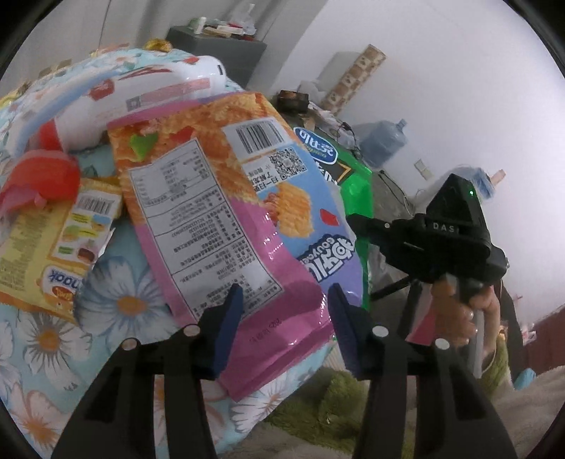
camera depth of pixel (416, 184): 1.620 m.
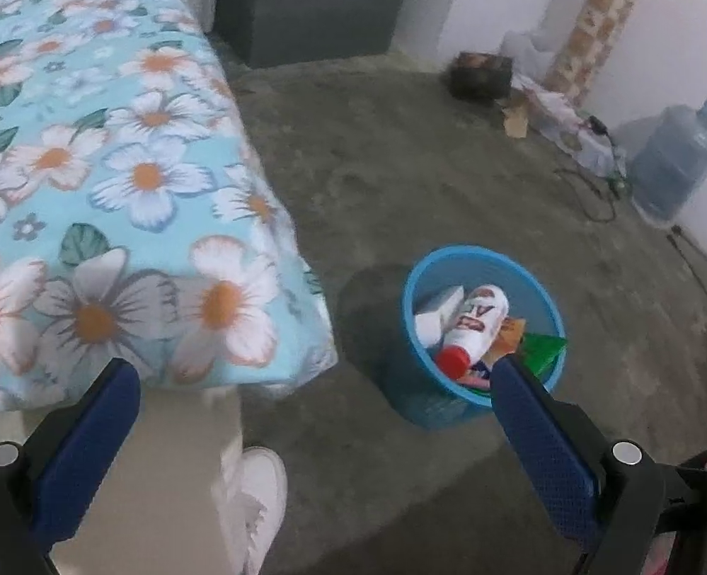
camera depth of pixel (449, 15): 1.179 m.
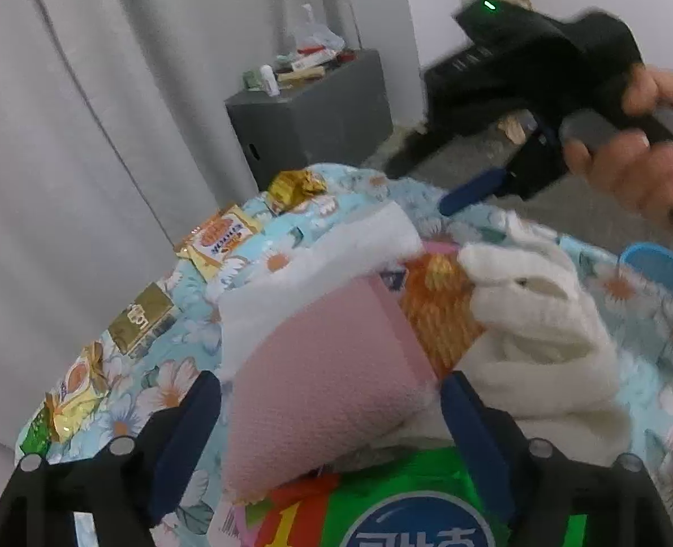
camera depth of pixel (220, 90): 1.060 m.
